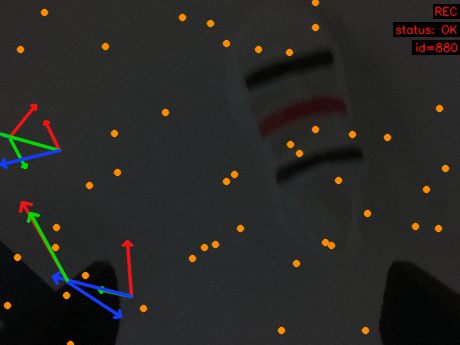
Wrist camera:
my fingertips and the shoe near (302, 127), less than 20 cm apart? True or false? True
